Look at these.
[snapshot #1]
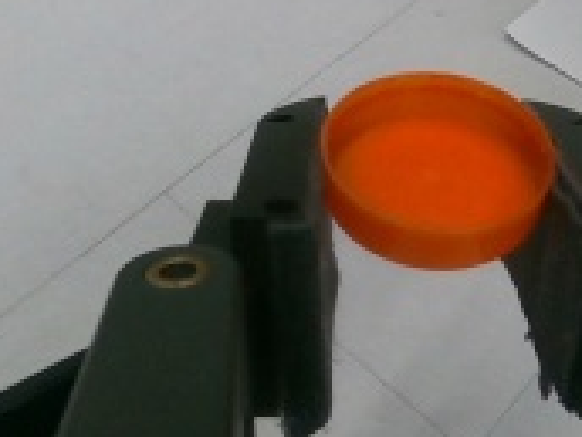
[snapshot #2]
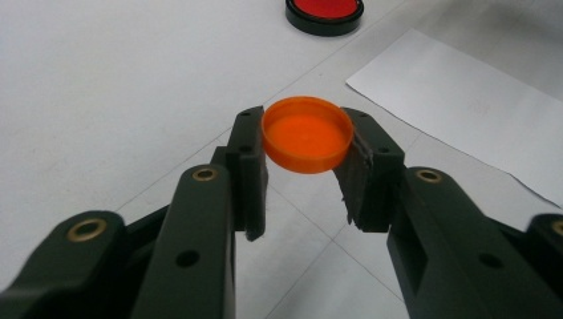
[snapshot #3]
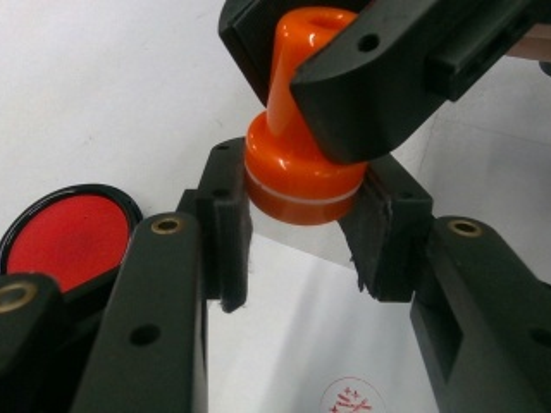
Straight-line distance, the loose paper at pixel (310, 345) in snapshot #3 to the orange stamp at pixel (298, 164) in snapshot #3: 10 centimetres.
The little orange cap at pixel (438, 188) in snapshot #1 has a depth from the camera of 8 centimetres.
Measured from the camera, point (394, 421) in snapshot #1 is 14 centimetres away.
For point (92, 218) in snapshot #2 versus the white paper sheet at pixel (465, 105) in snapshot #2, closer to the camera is point (92, 218) in snapshot #2.
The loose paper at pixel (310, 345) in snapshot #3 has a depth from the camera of 15 centimetres.
